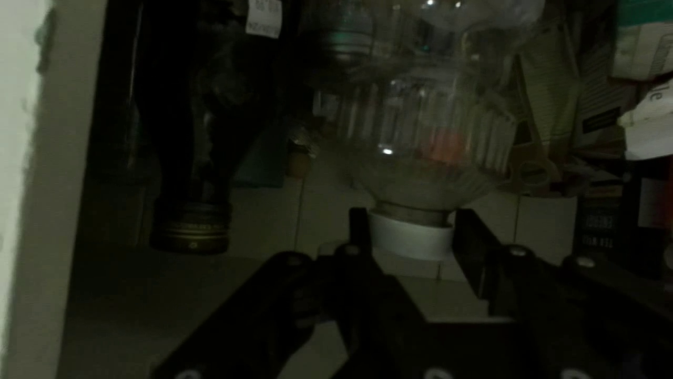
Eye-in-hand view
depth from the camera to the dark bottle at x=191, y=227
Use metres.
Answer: 0.17 metres
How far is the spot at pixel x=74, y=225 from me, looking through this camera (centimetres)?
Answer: 11 centimetres
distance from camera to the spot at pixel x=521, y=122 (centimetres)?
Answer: 36 centimetres
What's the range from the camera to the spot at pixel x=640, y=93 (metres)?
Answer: 0.23 metres
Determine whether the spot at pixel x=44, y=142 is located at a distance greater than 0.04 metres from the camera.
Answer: yes
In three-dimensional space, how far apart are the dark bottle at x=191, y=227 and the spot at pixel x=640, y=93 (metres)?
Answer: 0.27 metres
